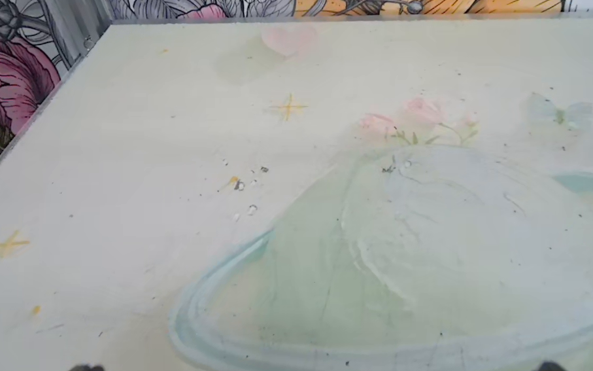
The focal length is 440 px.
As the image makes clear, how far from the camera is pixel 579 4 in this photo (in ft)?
1.340

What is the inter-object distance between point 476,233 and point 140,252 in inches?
7.49

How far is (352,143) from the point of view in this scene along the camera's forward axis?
301mm

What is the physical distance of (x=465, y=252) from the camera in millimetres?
239

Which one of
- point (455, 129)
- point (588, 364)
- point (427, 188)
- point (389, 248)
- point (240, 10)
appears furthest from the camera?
point (240, 10)

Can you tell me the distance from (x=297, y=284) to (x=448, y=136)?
5.64 inches

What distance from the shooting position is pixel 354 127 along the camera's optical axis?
313 millimetres

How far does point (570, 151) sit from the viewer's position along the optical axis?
27.7cm

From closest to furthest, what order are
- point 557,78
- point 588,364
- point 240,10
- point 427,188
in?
point 588,364 < point 427,188 < point 557,78 < point 240,10

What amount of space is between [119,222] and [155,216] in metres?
0.022

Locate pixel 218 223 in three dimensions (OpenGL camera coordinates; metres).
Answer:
(-0.047, -0.020, -0.270)

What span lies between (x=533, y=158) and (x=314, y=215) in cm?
14.5

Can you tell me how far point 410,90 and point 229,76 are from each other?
0.490 feet

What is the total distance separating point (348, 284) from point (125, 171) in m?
0.169

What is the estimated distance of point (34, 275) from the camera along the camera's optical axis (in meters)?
0.260

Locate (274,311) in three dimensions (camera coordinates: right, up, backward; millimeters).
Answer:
(-11, -58, -231)

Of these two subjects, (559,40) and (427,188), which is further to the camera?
(559,40)

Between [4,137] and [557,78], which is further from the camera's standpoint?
[4,137]

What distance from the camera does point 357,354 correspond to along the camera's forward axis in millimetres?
213

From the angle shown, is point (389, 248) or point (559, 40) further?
point (559, 40)

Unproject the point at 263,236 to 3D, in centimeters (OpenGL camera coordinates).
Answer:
(-1.9, -2.6, -26.0)

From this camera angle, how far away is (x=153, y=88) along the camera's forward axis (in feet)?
1.202

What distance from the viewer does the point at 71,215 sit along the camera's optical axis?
0.940 ft
